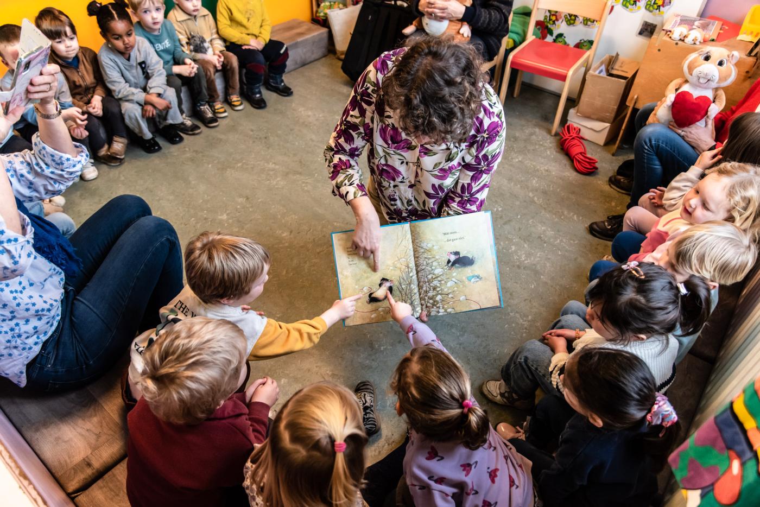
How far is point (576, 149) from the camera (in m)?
3.520
